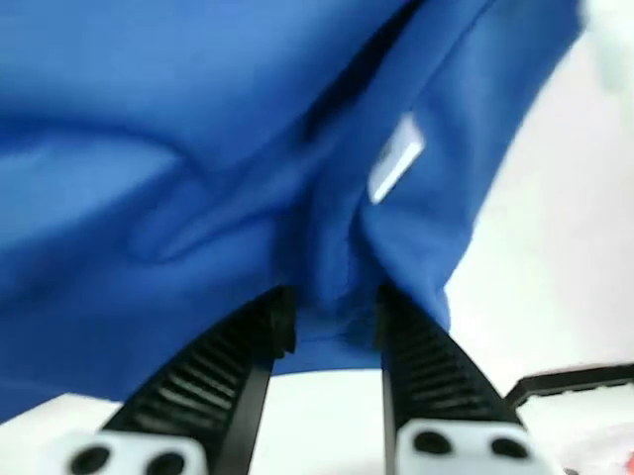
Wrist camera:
Out of the point at x=203, y=343 and the small white label seen at x=396, y=159, which is closer in? Tell me briefly.
=> Should be the point at x=203, y=343.
Is the blue shirt seen at x=199, y=148 less than 30 centimeters from the camera?
=> yes
depth from camera for the point at x=544, y=29
I need it in centimetres. Tell me briefly.
=> Roughly 11.2 centimeters from the viewpoint.
From the camera, how far is the point at x=139, y=453? I need it in centimetres. Tell me briefly.
=> 7.1 centimeters or so.
Could you estimate how far the point at x=34, y=408 is from the camera? I need it in centimetres. Tell me briefly.
=> Roughly 16.1 centimeters from the viewpoint.
For my depth test, please say which of the point at x=181, y=253 and the point at x=583, y=279 is the farther object. Tell me briefly.
=> The point at x=583, y=279 is further.
i need the depth for the point at x=363, y=201
I need it in centimetres. Tell me briefly.
=> Roughly 12.8 centimeters.
Calculate the distance from the small white label seen at x=396, y=159 to the blue shirt seen at x=199, y=148. I need it in centimetres. Tell me briefly.
=> Close to 5.3 centimeters.
